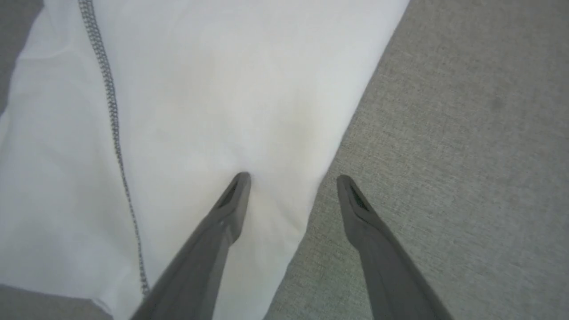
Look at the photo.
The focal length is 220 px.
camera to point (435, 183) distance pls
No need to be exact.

0.12 meters

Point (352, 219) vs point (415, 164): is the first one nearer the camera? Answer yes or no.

yes

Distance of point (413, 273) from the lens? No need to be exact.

0.06 meters

